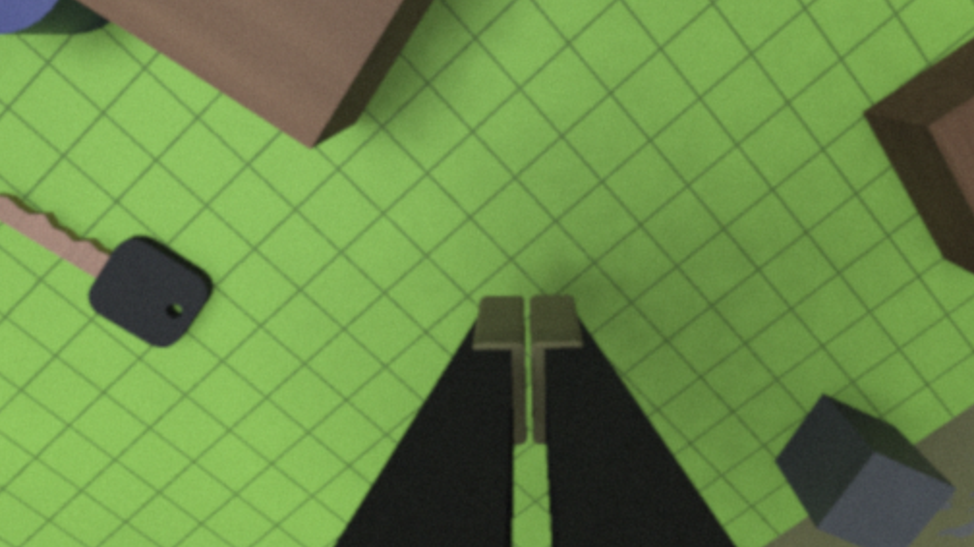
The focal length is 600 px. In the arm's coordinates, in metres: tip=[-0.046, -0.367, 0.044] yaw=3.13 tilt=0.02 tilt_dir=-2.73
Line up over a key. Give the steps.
Key: pixel (120, 275)
Spot straight below the gripper: (524, 283)
Gap right in the image ≈ -0.098 m
Gap up in the image ≈ 0.007 m
Image right, in the arm's axes = (cos(yaw), sin(yaw)) = (cos(3.13), sin(3.13)) = (-1.000, 0.012)
Image up, in the arm's axes = (-sin(yaw), cos(yaw)) = (-0.012, -1.000)
Move = gap right × image right + gap up × image up = -0.098 × (-1.000, 0.012) + 0.007 × (-0.012, -1.000) = (0.098, -0.008) m
Target = tip + move = (-0.046, -0.367) + (0.098, -0.008) = (0.052, -0.375) m
Length of the move = √(0.098² + (-0.008)²) = 0.098 m
Lined up before the move (within 0.02 m)? 0.098 ≥ 0.02, so no
